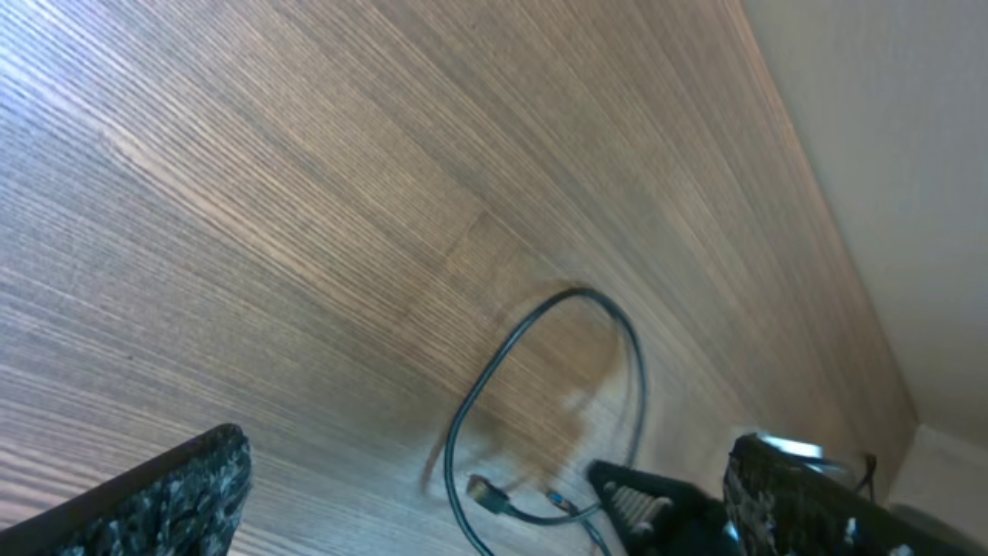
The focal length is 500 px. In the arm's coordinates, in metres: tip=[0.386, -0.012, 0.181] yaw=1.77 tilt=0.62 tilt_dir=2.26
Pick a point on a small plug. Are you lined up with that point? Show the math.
Small plug: at (485, 493)
Going straight down, the gripper lands at: (290, 287)
Error right in the picture ≈ 0.121 m
Error up in the picture ≈ -0.161 m
Picture right, in the arm's axes = (cos(yaw), sin(yaw)) = (cos(1.77), sin(1.77)) = (-0.198, 0.980)
Picture up, in the arm's axes = (-sin(yaw), cos(yaw)) = (-0.980, -0.198)
Move = error right · picture right + error up · picture up = 0.121 · (-0.198, 0.980) + (-0.161) · (-0.980, -0.198) = (0.134, 0.150) m
Target = tip + move = (0.386, -0.012) + (0.134, 0.150) = (0.520, 0.138) m
Length of the move = √(0.134² + 0.150²) = 0.201 m
Lined up (within 0.02 m)? 0.201 ≥ 0.02, so no
